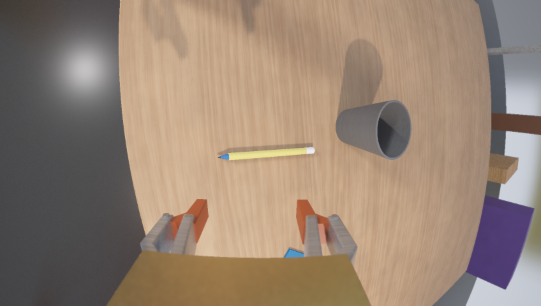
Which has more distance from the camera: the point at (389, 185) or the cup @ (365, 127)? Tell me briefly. The point at (389, 185) is deeper.
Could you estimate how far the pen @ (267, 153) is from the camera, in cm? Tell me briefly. The depth is 34.0 centimeters.
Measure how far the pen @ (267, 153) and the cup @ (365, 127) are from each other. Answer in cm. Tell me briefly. Looks like 13.8 centimeters.
